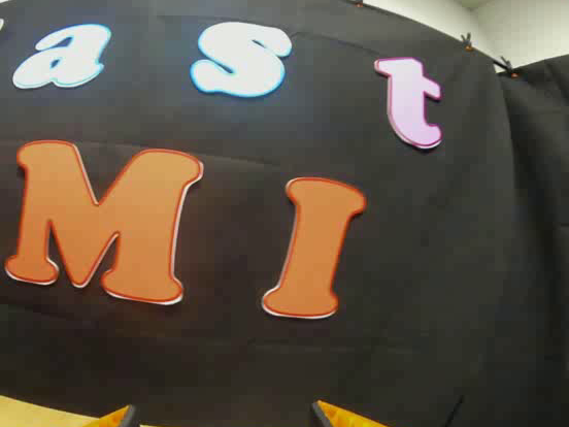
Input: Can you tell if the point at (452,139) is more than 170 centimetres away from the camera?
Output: No.
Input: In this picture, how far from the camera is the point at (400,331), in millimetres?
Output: 689 millimetres.
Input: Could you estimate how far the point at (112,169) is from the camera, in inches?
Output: 19.6 inches.
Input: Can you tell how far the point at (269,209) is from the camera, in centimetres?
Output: 58.2 centimetres.
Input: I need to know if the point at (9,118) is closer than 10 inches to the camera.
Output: No.
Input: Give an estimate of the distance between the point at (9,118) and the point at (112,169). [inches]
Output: 10.5 inches.
